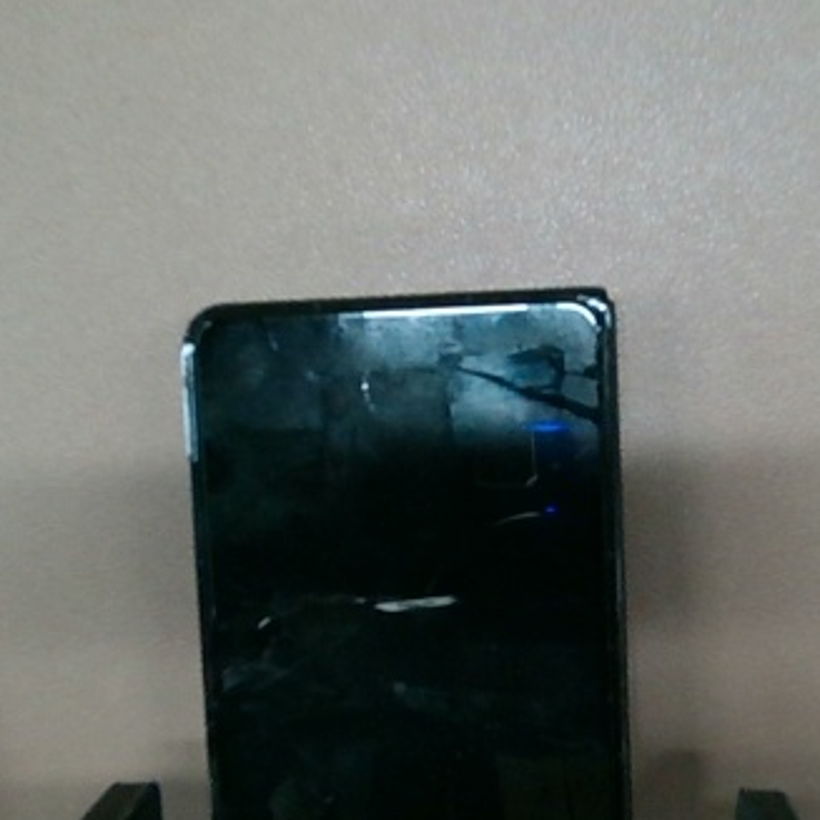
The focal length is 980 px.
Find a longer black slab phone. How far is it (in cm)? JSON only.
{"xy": [407, 480], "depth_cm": 15.4}
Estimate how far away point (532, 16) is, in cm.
16.0
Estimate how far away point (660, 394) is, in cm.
16.5
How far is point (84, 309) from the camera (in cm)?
16.8
